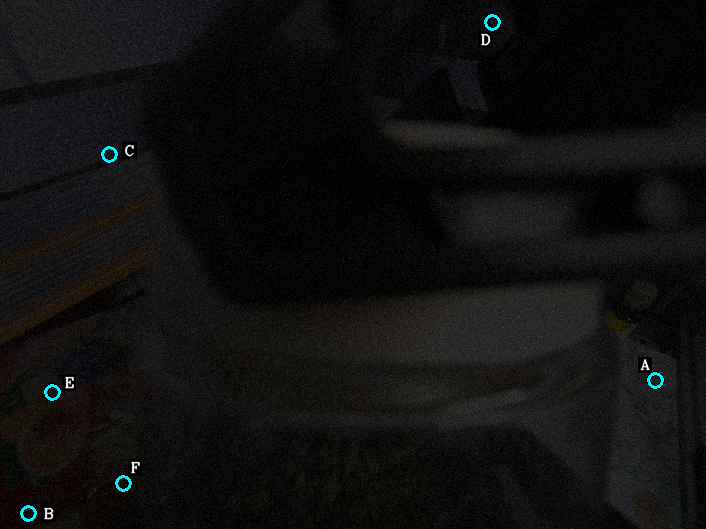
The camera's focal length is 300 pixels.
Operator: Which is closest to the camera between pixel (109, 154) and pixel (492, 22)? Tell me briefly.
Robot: Pixel (109, 154).
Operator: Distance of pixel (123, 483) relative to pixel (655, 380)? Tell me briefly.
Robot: Around 70.7 centimetres.
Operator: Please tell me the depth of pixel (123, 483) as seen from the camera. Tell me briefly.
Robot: Around 23.8 centimetres.
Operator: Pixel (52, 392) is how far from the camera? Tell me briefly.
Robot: Close to 26.3 centimetres.
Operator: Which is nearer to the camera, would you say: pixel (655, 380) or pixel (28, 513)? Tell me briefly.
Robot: That would be pixel (28, 513).
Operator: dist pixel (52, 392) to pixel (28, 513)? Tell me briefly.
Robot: Around 8.0 centimetres.
